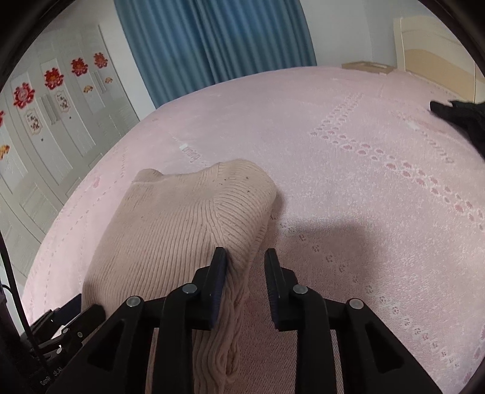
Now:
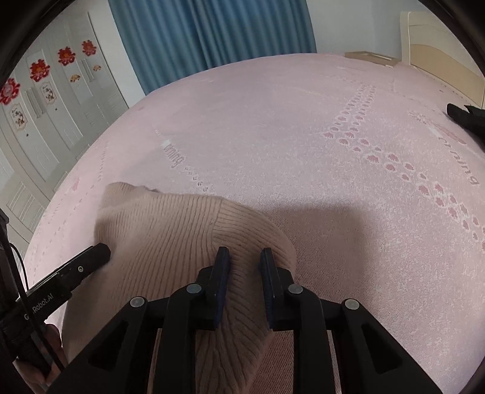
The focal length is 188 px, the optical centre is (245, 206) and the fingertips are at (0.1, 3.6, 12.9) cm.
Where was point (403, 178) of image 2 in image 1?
[372, 158]
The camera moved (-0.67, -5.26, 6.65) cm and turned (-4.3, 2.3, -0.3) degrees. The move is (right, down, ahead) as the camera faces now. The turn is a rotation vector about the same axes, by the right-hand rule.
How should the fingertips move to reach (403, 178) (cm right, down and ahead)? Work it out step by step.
Same point in image 1: (372, 158)
Lens distortion: too large to triangulate
Depth ≈ 16.1 cm
Right of the camera ≈ 18.5 cm
Down from the camera ≈ -3.3 cm
Offset = (right, down, depth) − fingertips = (18.5, -3.3, 16.1) − (0.1, 3.6, 12.9) = (18.4, -6.9, 3.2) cm
Between the fingers? no
